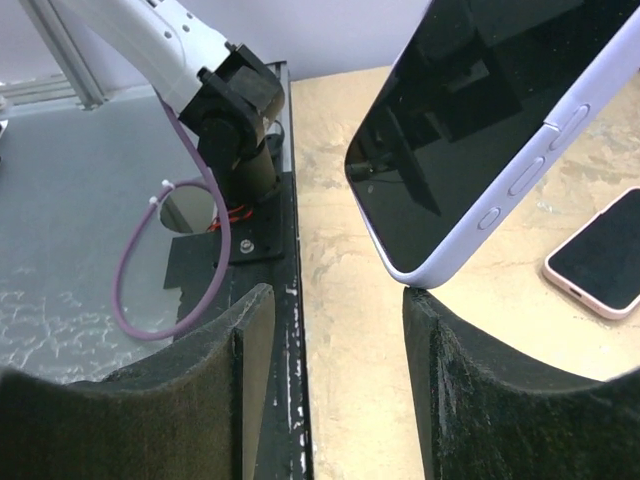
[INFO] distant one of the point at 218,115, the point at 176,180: The point at 176,180
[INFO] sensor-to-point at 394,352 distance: 345 mm
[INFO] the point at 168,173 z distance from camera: 534 mm
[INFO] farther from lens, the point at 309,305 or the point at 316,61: The point at 316,61
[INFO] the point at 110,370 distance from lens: 368 mm
